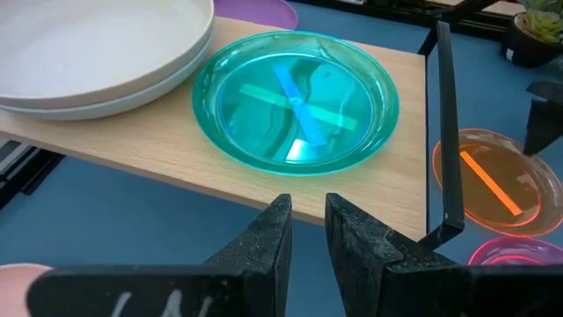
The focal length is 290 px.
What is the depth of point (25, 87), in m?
0.219
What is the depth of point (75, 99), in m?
0.177
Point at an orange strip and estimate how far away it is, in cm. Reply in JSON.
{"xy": [497, 190], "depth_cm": 35.4}
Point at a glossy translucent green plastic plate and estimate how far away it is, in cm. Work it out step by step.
Position in the image: (296, 98)
Opposite edges: (193, 103), (398, 103)
Size in pixels = 398 - 193 = 205 px
Actual size ≈ 15.2 cm
Depth = focal length * actual size / size in pixels = 290 * 15.2 / 205 = 21.5 cm
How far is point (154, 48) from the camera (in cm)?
25.9
